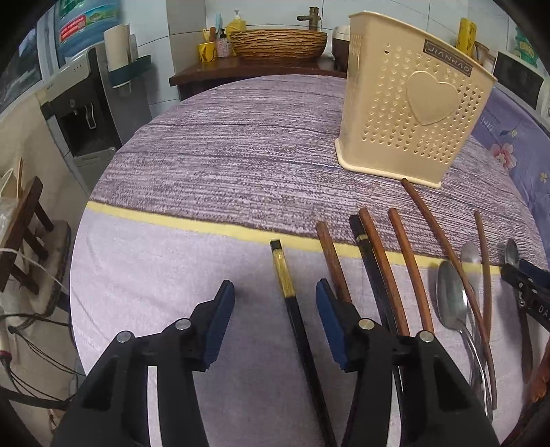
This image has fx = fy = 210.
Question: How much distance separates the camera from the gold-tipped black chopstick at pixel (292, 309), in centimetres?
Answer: 12 cm.

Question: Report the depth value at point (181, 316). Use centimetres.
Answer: 11 cm.

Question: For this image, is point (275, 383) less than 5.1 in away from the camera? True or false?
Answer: True.

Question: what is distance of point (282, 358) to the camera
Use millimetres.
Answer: 103 mm.

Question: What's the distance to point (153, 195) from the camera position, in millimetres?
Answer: 176 mm.

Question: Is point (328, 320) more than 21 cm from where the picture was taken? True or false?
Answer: False.

